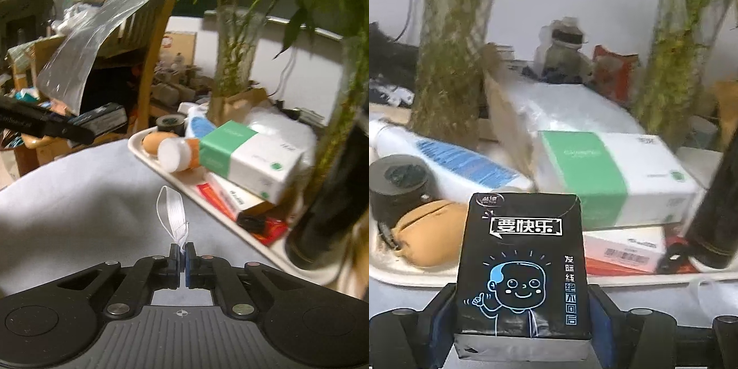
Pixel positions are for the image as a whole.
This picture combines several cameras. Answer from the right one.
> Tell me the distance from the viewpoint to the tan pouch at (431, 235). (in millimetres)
Estimated at 291 mm.
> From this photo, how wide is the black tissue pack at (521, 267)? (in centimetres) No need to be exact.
I'd say 5 cm.
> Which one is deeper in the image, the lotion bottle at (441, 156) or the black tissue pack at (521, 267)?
The lotion bottle, I'd say.
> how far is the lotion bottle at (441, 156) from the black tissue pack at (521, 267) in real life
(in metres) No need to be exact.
0.25 m or so.
